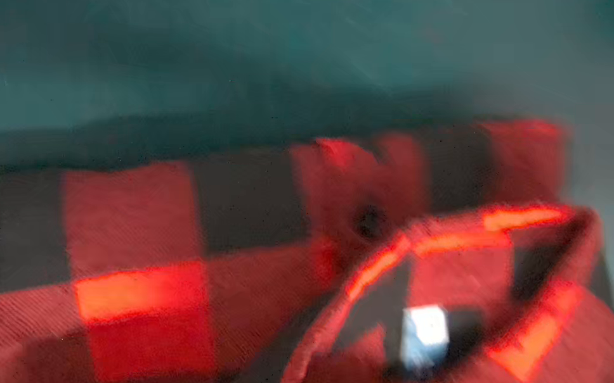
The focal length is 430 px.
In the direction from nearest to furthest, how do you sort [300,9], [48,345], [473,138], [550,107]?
[48,345], [300,9], [473,138], [550,107]

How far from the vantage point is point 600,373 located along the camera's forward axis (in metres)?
0.17

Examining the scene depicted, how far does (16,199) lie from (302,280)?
102 millimetres

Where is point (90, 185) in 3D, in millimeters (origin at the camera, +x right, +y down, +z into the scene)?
(-76, -2, 145)

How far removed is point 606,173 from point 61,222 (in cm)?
27.0

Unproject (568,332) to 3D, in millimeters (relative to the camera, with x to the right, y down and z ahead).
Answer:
(99, 51, 168)

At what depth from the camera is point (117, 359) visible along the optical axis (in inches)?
5.72

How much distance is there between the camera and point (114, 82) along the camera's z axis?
15.0 cm

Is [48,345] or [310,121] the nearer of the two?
[48,345]

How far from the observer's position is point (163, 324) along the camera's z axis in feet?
0.49

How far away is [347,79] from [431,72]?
41 mm

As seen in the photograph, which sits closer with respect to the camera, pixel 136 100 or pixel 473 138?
pixel 136 100

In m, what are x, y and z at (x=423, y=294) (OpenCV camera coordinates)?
(0.043, 0.036, 0.162)

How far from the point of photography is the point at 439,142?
0.610 ft

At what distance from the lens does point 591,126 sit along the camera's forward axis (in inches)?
9.20

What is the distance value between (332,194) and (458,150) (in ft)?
0.20

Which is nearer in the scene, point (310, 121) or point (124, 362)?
point (124, 362)

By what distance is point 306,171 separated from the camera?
167mm

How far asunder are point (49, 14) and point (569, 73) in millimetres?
233

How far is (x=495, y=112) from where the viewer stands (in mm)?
210

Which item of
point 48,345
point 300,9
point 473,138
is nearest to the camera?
point 48,345

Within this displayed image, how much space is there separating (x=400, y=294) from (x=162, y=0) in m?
0.13

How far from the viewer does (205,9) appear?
15.5cm
